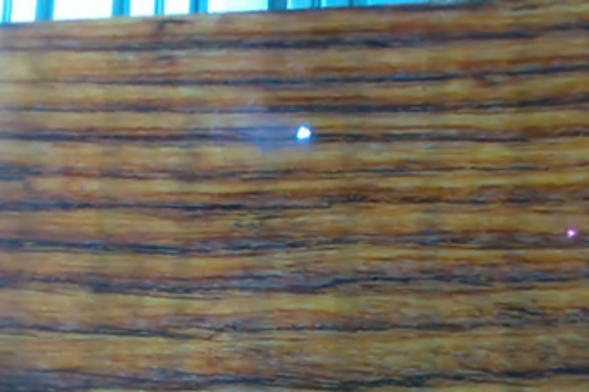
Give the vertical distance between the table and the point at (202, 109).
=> Its height is 0.000 m.
